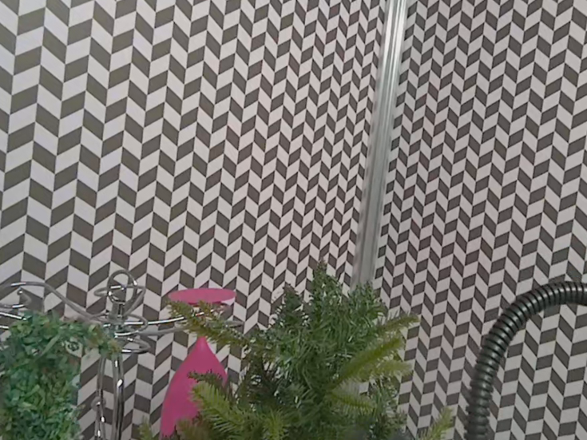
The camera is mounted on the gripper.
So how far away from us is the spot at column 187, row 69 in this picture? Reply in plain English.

Maybe 72.2 cm.

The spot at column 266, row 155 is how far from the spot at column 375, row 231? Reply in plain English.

Looks like 26.9 cm.

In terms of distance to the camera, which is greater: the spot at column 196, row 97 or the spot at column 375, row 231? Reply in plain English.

The farther one is the spot at column 375, row 231.

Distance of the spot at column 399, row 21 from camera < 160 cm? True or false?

True

